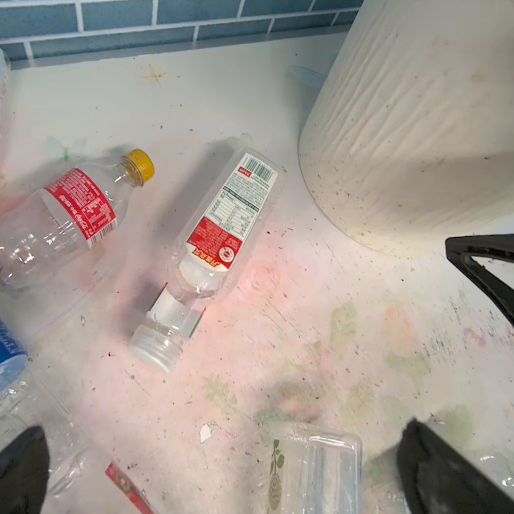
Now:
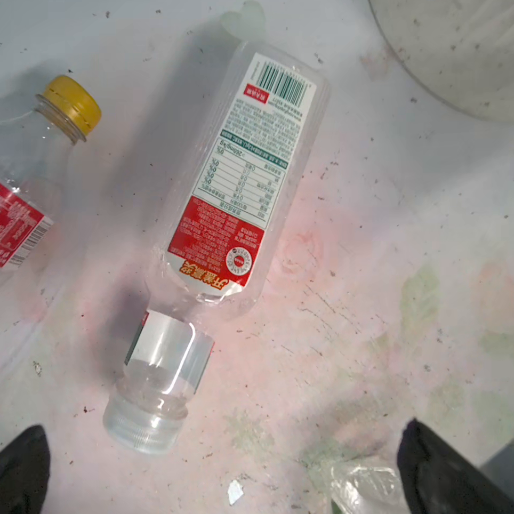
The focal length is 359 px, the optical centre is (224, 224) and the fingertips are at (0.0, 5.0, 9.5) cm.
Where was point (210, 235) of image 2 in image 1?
[211, 238]
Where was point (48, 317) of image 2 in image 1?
[96, 289]
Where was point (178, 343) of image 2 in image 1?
[179, 315]
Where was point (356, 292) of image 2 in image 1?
[300, 310]
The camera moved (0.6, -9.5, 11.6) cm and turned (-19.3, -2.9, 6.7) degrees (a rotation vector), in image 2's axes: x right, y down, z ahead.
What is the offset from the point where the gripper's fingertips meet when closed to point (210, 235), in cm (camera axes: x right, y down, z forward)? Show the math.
Same point in image 1: (211, 238)
Lens distortion: small
Corrected for the turn = (211, 238) rotated by (19.3, 2.9, -6.7) degrees = (224, 114)
Parallax in y = 114 - 235 = -121 px
Pixels from centre = 114 - 224 = -110 px
Depth = (focal length · move down - pixels from centre · move ahead) / parallax = (359 · (-9.5) - (-110) · 11.6) / (-121) = (-3410.5 - (-1276)) / (-121) = -2134.5 / (-121) = 17.6 cm
Right of the camera = (x - centre x) · depth / focal length = (210 - 224) · 17.6 / 359 = -0.7 cm
Down from the camera = (y - centre y) · depth / focal length = (235 - 224) · 17.6 / 359 = 0.5 cm
From the fingertips = (right, down, depth) - fingertips = (-0.7, 0.5, 17.6) - (0.0, 5.0, 9.5) = (-0.7, -4.5, 8.1) cm
Is that point where the fingertips would close? no
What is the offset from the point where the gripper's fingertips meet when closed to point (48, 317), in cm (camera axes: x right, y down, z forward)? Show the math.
Same point in image 1: (96, 289)
Lens distortion: small
Corrected for the turn = (96, 289) rotated by (19.3, 2.9, -6.7) degrees = (119, 180)
Parallax in y = 180 - 317 = -137 px
Pixels from centre = 180 - 224 = -44 px
Depth = (focal length · move down - pixels from centre · move ahead) / parallax = (359 · (-9.5) - (-44) · 11.6) / (-137) = (-3410.5 - (-510.4)) / (-137) = -2900.1 / (-137) = 21.2 cm
Right of the camera ≈ -10.3 cm
Down from the camera ≈ 5.1 cm
From the fingertips = (right, down, depth) - fingertips = (-10.3, 5.1, 21.2) - (0.0, 5.0, 9.5) = (-10.3, 0.1, 11.7) cm
Is that point where the fingertips would close? no
